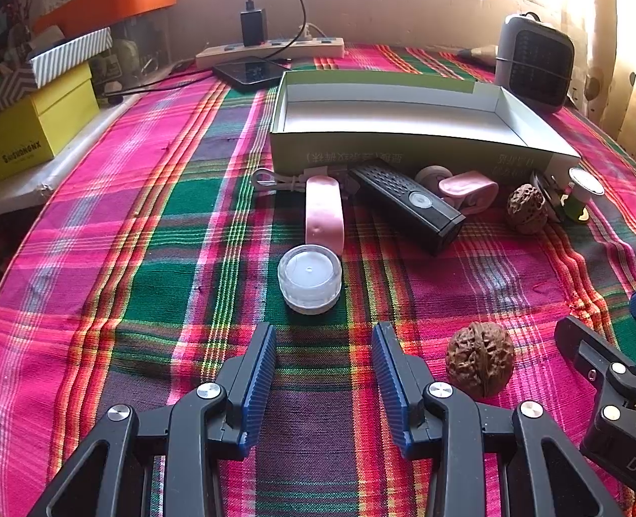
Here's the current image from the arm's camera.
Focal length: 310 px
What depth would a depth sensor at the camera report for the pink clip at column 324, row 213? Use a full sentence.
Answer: The distance between the lens and the pink clip at column 324, row 213 is 145 mm.
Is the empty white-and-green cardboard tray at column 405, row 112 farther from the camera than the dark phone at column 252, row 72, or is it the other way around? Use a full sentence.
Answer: As for the empty white-and-green cardboard tray at column 405, row 112 and the dark phone at column 252, row 72, the farther away is the dark phone.
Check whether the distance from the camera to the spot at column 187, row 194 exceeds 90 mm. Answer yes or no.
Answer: yes
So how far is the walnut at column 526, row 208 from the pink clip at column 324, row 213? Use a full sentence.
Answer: distance from the walnut at column 526, row 208 to the pink clip at column 324, row 213 is roughly 119 mm
